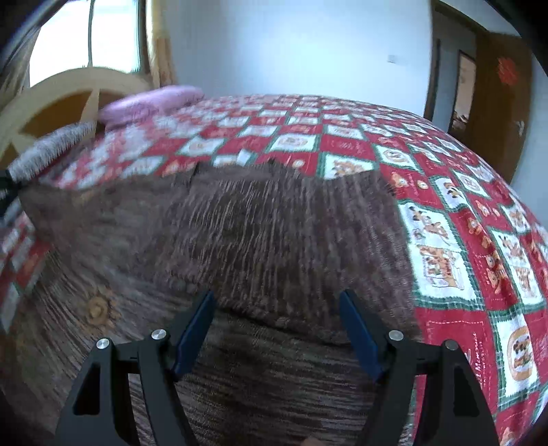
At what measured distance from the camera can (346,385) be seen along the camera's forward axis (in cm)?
8.6

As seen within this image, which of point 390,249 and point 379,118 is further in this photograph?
point 379,118

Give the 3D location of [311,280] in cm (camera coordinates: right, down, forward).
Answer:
(2.3, 3.0, 13.7)

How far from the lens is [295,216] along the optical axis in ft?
0.602

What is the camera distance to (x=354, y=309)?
86mm

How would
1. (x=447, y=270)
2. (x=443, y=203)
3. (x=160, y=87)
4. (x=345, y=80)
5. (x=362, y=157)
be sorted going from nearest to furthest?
(x=447, y=270) < (x=443, y=203) < (x=362, y=157) < (x=160, y=87) < (x=345, y=80)

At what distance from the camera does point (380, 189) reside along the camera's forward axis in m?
0.187

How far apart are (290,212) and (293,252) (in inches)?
1.86

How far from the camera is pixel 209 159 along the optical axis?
1.096 ft

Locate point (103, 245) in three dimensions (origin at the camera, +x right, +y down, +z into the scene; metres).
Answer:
(-0.187, 0.012, 0.171)

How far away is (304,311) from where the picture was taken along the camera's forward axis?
0.396 feet

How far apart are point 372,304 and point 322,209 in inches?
3.86

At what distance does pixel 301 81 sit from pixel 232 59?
73.0cm

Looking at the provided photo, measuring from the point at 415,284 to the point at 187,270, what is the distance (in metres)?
0.180

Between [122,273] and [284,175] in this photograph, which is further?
[284,175]

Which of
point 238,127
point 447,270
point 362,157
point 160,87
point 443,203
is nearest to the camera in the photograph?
point 447,270

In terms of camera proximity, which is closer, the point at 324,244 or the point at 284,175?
the point at 324,244

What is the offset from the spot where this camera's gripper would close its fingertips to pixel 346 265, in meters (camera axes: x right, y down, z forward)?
(0.049, -0.015, 0.014)

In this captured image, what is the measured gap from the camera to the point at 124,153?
16.15 inches

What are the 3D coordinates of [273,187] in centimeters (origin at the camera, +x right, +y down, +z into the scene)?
(-0.3, -5.0, 21.6)

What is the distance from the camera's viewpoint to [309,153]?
0.313 m

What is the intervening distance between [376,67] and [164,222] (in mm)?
2237

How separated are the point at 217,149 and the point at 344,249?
319mm

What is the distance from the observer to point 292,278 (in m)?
0.138

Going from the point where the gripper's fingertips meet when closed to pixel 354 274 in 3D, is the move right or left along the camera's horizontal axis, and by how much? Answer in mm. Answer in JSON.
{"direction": "right", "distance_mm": 53}

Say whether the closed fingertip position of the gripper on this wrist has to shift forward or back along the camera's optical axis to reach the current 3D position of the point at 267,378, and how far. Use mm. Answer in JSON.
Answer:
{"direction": "back", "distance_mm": 35}

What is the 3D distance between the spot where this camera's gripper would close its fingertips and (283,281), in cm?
1.1
